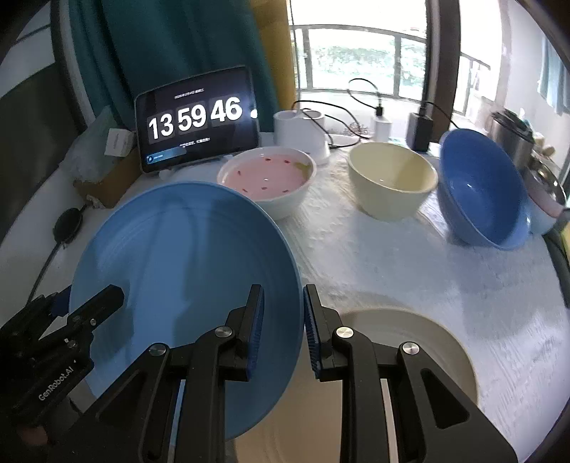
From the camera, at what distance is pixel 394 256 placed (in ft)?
0.72

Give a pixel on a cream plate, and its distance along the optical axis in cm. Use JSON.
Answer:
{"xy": [439, 350], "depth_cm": 12.9}

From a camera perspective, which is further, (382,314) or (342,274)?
(342,274)

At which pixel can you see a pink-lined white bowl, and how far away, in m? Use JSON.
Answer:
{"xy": [267, 178], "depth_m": 0.301}

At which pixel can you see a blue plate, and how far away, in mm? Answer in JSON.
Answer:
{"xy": [185, 278], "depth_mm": 149}

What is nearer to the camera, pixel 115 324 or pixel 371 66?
pixel 115 324

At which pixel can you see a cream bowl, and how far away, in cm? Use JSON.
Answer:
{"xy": [392, 182], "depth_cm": 28.6}

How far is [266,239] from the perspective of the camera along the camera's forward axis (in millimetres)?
142

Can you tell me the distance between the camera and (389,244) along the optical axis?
0.23 metres

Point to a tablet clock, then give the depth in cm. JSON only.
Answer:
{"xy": [196, 121], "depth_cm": 34.9}

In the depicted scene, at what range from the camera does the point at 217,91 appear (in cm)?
33.4

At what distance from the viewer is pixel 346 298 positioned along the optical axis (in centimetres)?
19.7

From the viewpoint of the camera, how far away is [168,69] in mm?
310

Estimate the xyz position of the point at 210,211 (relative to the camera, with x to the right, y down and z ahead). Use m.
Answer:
(-0.056, -0.016, 0.164)

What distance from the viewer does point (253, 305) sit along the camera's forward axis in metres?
0.10

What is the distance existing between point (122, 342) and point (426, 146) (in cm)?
49.1

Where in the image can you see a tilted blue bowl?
(481, 192)

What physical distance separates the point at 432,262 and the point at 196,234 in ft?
0.81

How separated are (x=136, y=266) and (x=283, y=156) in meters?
0.23

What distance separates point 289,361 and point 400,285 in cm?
15.3

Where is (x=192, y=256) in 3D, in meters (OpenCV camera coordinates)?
(-0.067, 0.018, 0.155)

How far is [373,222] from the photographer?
10.18 inches

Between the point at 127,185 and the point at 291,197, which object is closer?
the point at 291,197
